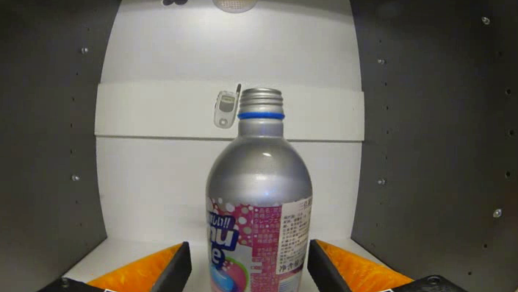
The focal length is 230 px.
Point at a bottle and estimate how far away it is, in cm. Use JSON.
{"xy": [259, 190], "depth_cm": 11.5}
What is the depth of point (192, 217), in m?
0.286
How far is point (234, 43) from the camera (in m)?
0.282
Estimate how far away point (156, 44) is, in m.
0.270
